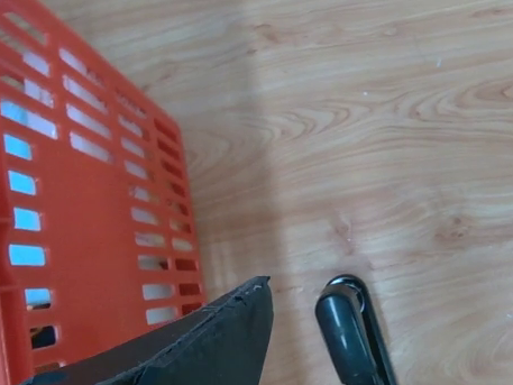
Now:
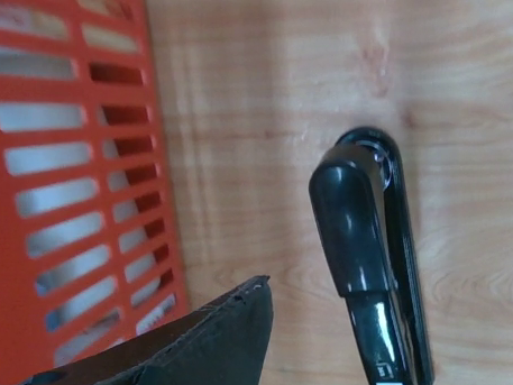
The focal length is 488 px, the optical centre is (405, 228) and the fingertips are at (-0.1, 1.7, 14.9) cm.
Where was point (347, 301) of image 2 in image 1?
out of view
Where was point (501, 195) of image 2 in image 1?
[437, 304]
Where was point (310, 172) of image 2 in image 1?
[310, 309]
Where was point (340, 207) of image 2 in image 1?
[335, 321]
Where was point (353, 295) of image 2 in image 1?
[351, 380]
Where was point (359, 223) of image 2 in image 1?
[349, 329]
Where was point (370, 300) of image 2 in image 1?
[363, 383]
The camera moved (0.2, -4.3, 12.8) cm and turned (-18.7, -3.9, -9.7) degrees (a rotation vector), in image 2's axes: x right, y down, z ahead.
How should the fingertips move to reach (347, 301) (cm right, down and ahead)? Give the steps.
Match in image 1: out of view, so can't triangulate
Estimated depth ≈ 22.1 cm
Right of the camera = (x - centre x) × depth / focal length = (347 - 405) × 22.1 / 488 = -2.6 cm
Down from the camera = (y - centre y) × depth / focal length = (301 - 228) × 22.1 / 488 = 3.3 cm
Offset = (right, down, depth) - fingertips = (-2.6, 3.3, 22.1) - (-0.1, 1.7, 14.9) = (-2.5, 1.6, 7.2) cm
Is that point where the fingertips would close? no
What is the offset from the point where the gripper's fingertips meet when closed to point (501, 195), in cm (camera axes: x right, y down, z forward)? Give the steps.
Match in image 1: (437, 304)
Lens distortion: small
With the camera's turn undone = (437, 304) rotated by (18.7, 3.9, 9.7) degrees = (471, 151)
Disparity in y = 151 - 195 = -44 px
Pixels from centre = 151 - 228 = -77 px
Depth = (focal length × move down - pixels from centre × move ahead) / disparity = (488 × (-4.3) - (-77) × 12.8) / (-44) = (-2098.4 - (-985.6)) / (-44) = -1112.8 / (-44) = 25.3 cm
Right of the camera = (x - centre x) × depth / focal length = (501 - 405) × 25.3 / 488 = 5.0 cm
Down from the camera = (y - centre y) × depth / focal length = (195 - 228) × 25.3 / 488 = -1.7 cm
Offset = (right, down, depth) - fingertips = (5.0, -1.7, 25.3) - (-0.1, 1.7, 14.9) = (5.1, -3.4, 10.4) cm
Is that point where the fingertips would close? no
